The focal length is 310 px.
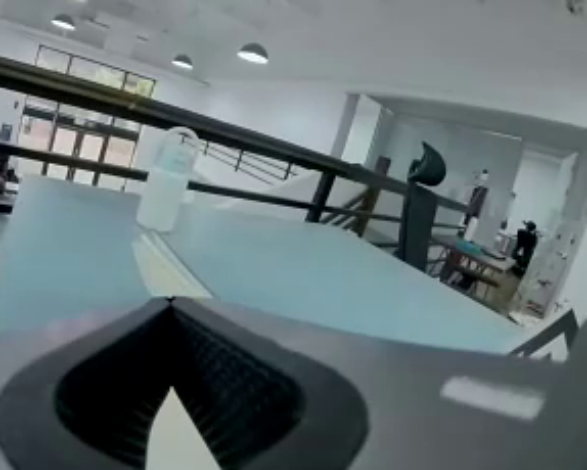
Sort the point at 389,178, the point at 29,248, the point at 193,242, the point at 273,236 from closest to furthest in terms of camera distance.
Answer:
the point at 29,248 < the point at 193,242 < the point at 273,236 < the point at 389,178

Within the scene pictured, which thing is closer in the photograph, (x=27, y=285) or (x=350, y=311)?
(x=27, y=285)

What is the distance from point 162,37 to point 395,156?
531.1 centimetres

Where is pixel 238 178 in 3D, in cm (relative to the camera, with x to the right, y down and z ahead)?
(-100.8, -104.6, 580.2)

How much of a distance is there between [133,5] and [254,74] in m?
3.039

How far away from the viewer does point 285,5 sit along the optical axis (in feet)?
15.148

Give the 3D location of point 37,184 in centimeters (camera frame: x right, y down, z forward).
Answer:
(-52.9, -8.0, 49.7)

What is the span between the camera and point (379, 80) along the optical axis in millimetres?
4704

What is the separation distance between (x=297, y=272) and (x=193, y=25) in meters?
6.787

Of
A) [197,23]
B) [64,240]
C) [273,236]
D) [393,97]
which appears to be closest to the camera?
[64,240]

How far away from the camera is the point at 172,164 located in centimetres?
54.5

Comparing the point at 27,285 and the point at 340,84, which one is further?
the point at 340,84

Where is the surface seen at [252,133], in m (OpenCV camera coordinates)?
(-0.129, -0.348, 1.043)

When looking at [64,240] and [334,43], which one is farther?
[334,43]

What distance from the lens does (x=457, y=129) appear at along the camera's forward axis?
5.574 m

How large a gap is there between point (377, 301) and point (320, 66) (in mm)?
5479

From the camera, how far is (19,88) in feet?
1.562

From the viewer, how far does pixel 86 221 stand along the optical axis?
47.8 centimetres

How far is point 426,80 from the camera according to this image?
14.309 feet

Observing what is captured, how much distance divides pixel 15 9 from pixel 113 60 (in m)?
2.311

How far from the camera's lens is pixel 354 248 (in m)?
1.132

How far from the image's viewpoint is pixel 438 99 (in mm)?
4288

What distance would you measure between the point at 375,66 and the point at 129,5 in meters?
5.029
